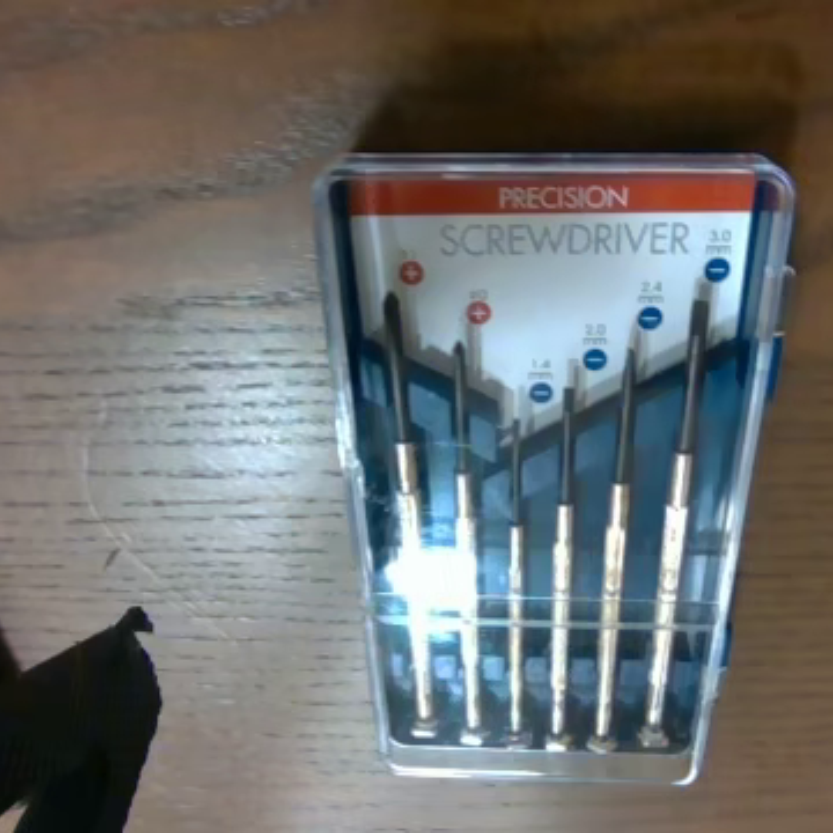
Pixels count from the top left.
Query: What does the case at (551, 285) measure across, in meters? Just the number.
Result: 0.073
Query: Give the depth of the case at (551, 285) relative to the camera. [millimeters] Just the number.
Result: 127
